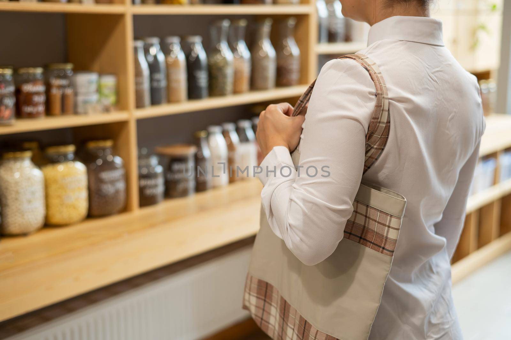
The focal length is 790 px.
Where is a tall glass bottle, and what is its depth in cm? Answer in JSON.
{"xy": [221, 59], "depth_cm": 265.5}
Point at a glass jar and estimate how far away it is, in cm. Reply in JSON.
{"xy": [64, 186], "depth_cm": 224.8}
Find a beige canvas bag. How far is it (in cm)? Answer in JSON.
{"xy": [341, 272], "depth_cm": 159.9}
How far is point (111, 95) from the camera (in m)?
2.373
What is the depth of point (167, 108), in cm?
248.9
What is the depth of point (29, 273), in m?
2.035
